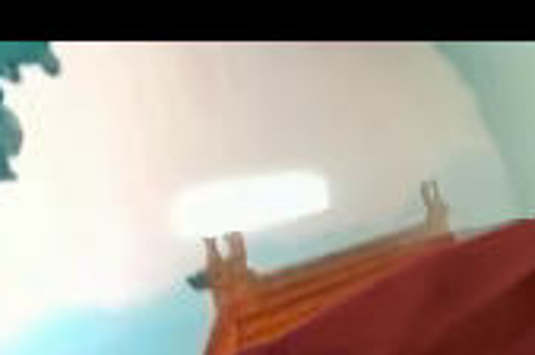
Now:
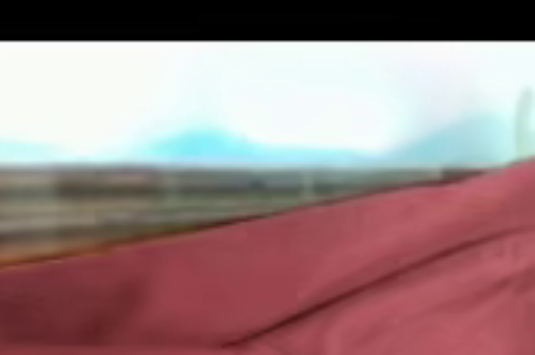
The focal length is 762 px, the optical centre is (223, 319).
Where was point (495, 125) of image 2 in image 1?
[482, 181]
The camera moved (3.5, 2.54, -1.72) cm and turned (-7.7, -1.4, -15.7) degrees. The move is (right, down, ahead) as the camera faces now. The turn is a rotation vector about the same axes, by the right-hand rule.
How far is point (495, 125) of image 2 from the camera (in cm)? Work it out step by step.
Same point in image 1: (482, 181)
Lens distortion: small
Without the rotation = (482, 181) rotated by (7.7, 1.4, 15.7) degrees = (553, 153)
Parallax in x = 553 − 495 = 58 px
Pixels from centre = 553 − 223 = 330 px
Depth = (focal length × move right − pixels from centre × move ahead) ÷ parallax = (762 × 3.5 − 330 × (-1.72)) ÷ 58 = (2667 − (-567.6)) ÷ 58 = 3234.6 ÷ 58 = 55.8 cm
